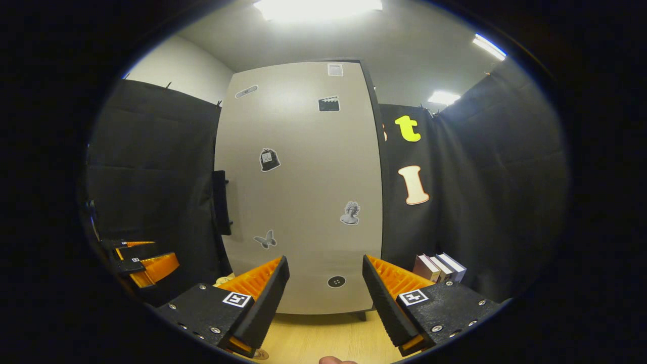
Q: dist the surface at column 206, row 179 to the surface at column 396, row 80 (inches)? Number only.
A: 95.6
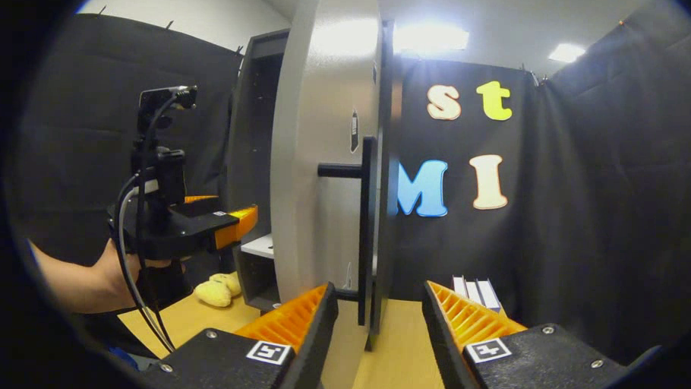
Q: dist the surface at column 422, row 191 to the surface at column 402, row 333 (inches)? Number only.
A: 26.8
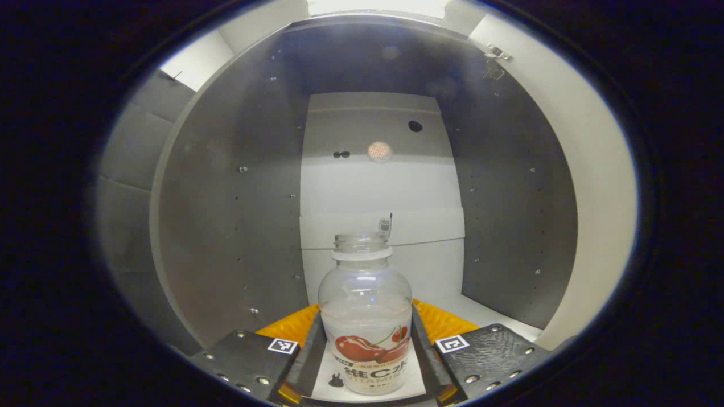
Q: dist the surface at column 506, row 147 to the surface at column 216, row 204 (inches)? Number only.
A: 16.6
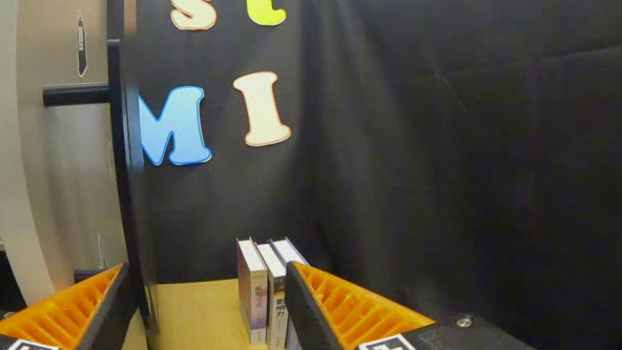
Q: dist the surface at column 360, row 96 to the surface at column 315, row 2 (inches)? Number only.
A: 24.1
